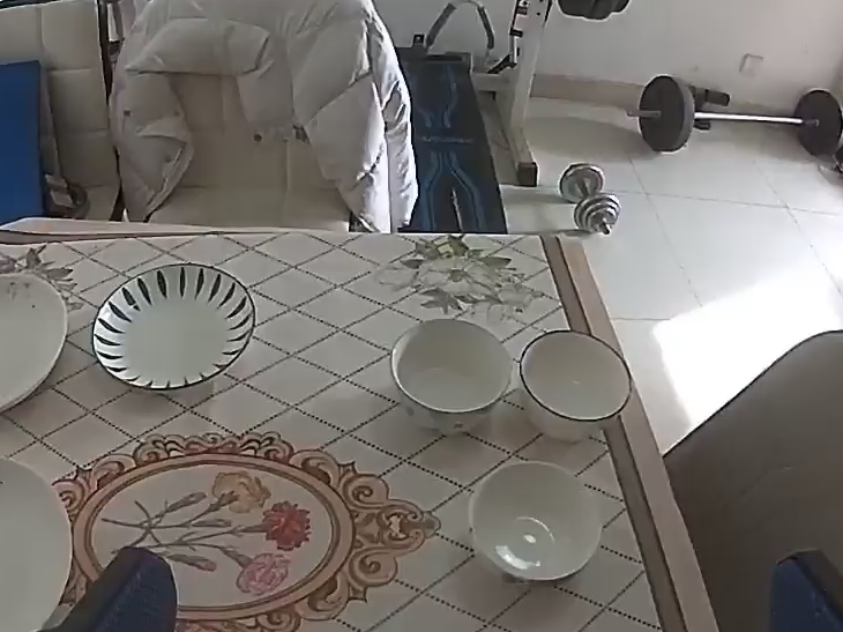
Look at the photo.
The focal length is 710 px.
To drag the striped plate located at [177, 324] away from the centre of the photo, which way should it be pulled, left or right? Left.
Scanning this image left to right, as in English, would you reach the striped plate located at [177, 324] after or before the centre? Before.
